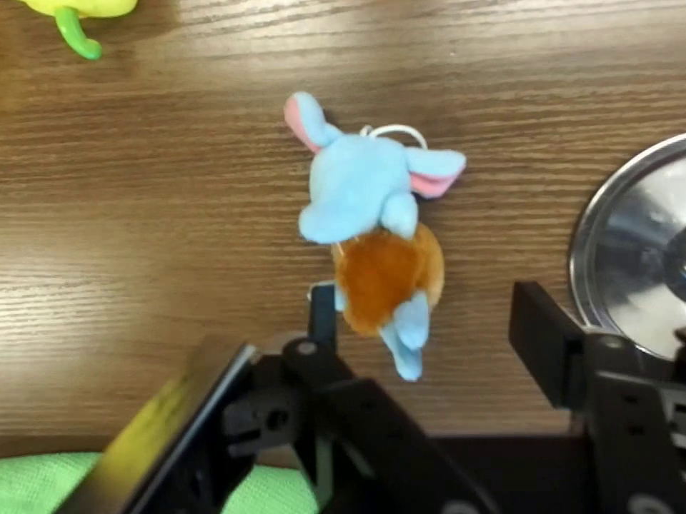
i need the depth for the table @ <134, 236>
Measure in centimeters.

~24.5 centimeters

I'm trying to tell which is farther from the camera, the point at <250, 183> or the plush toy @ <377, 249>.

The point at <250, 183>

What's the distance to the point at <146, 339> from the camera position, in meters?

~0.254 meters

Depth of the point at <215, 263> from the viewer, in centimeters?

~24.0 centimeters

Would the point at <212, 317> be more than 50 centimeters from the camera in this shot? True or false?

False

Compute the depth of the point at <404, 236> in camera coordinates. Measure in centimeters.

~18.5 centimeters

